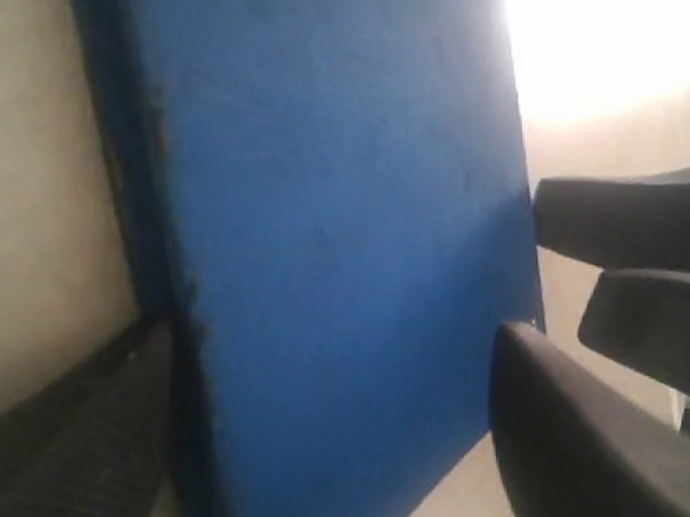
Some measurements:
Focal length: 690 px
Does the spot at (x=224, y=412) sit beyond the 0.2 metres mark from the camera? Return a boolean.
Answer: false
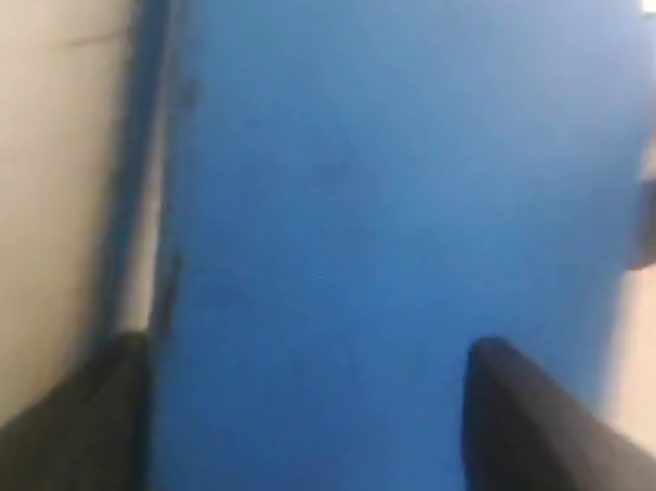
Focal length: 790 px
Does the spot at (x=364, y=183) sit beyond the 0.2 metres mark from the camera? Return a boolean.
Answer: false
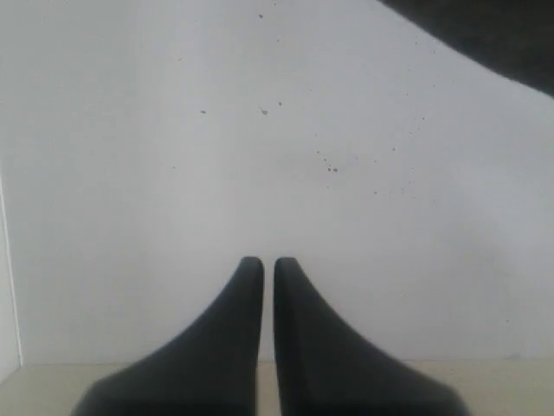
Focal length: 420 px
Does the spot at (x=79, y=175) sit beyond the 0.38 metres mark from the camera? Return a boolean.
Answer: true
